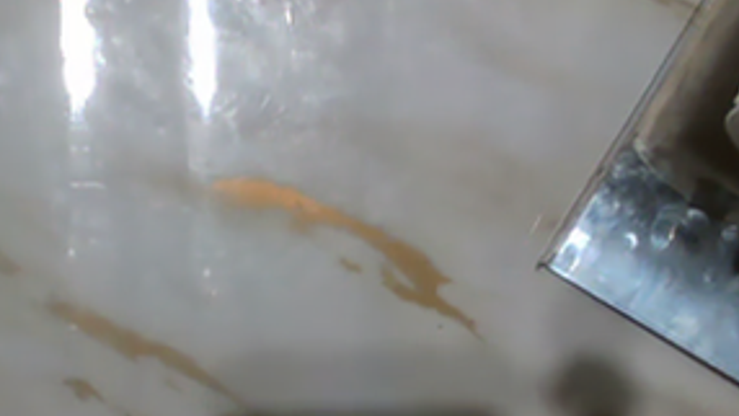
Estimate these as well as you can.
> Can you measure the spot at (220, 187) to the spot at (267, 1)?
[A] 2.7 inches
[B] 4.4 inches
[A]
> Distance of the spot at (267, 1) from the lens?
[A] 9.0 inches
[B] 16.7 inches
[B]
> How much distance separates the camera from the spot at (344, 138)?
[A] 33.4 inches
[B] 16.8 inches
[B]
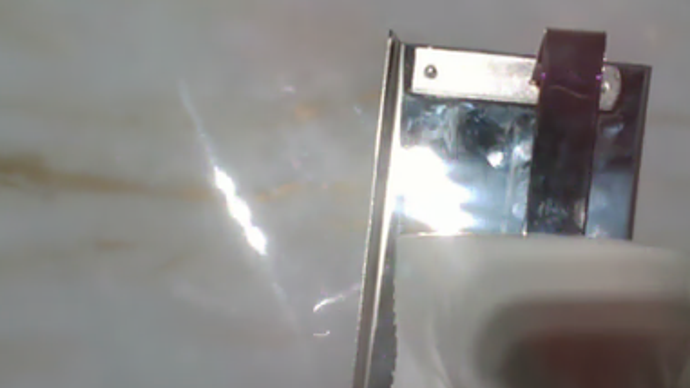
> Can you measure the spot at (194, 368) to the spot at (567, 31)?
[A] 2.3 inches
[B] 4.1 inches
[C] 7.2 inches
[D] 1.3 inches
[C]
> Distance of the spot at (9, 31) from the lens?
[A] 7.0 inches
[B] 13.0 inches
[B]
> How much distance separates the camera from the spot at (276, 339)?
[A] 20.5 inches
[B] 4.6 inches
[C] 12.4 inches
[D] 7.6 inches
[C]
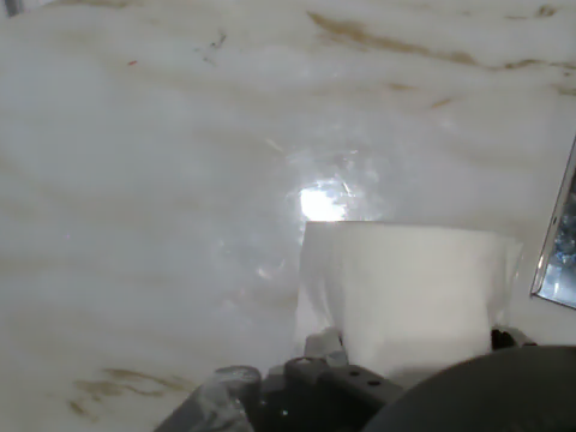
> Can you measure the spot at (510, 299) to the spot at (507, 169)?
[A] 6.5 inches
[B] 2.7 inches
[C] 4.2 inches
[B]
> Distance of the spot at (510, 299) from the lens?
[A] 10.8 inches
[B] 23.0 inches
[A]
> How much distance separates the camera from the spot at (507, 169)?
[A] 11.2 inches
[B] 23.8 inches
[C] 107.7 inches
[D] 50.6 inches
[A]
